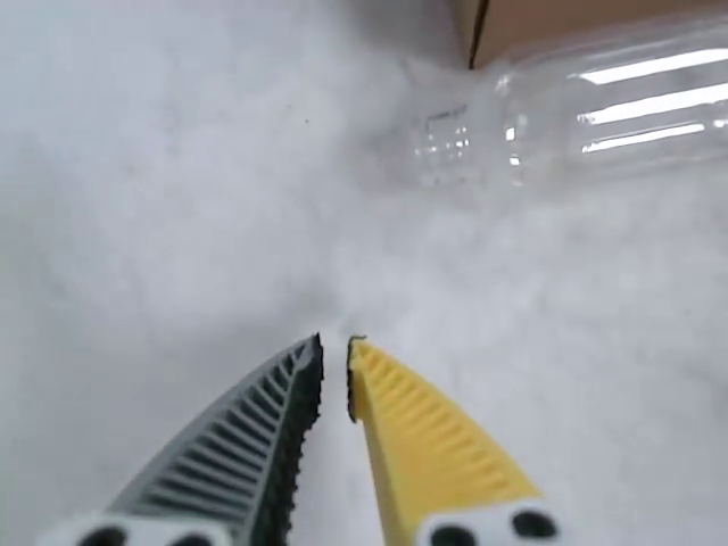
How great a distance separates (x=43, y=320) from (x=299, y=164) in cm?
8.9

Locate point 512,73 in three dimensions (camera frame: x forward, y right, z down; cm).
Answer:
(15.7, 4.5, -6.1)

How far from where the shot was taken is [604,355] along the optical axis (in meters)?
0.14

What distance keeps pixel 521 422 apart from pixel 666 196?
7.7 cm

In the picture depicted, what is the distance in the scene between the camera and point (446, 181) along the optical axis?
15.3 cm

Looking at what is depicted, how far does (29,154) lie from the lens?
0.16m

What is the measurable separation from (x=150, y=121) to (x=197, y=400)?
0.291ft

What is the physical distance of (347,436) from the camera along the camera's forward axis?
5.54 inches

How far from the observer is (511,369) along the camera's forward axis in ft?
0.47

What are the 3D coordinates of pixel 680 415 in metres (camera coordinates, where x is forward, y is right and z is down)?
(0.137, 0.084, 0.038)

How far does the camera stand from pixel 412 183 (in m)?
0.15

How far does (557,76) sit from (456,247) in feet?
0.20

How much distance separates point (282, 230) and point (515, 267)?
6.9 centimetres

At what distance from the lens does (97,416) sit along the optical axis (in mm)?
146

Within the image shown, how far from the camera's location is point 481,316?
14.5 centimetres

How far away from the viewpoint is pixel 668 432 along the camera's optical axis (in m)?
0.14

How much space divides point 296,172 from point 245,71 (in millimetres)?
39

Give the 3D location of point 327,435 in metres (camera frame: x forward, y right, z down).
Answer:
(0.141, -0.010, 0.044)
